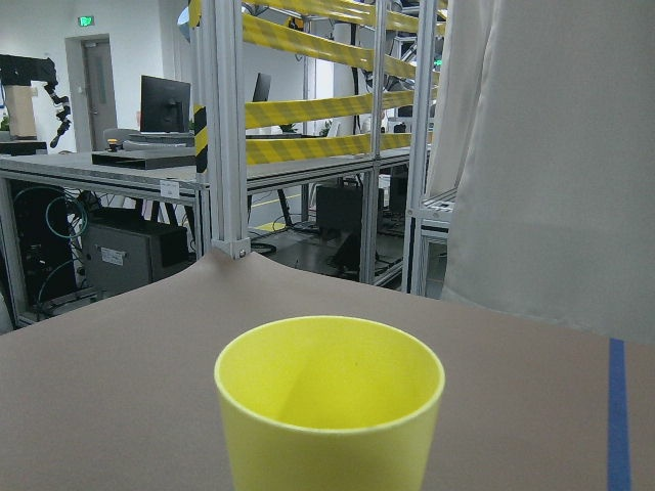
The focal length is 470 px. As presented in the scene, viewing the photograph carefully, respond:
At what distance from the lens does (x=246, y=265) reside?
1.862 ft

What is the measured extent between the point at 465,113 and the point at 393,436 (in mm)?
1232

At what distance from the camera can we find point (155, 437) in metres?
0.267

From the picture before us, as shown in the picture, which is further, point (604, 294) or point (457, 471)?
point (604, 294)

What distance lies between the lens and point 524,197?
93.1 cm

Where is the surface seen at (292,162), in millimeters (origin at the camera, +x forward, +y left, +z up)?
(1839, 137, 331)

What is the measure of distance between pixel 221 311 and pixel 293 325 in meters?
0.264

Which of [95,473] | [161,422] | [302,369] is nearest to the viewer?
[302,369]

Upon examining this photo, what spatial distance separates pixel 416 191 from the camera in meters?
1.054

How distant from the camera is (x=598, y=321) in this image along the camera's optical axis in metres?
0.897

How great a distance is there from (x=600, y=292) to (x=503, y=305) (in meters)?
0.181

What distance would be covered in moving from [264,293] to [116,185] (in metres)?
1.332

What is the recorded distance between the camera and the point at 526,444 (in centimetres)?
26.3

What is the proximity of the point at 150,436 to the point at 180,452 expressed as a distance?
2.5 cm

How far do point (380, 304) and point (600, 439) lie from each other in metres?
0.225

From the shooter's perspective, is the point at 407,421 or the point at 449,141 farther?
the point at 449,141

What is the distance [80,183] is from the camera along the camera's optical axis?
1.729 metres

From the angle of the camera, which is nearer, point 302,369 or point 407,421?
point 407,421

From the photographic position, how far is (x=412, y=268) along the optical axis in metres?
1.090

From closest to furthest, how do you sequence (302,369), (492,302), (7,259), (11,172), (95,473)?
1. (302,369)
2. (95,473)
3. (492,302)
4. (11,172)
5. (7,259)

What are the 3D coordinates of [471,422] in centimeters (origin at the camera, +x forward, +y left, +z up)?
(28.2, -8.5, -10.4)

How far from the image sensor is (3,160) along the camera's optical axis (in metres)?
1.972

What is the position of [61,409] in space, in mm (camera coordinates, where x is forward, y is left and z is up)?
(292, 164, -100)
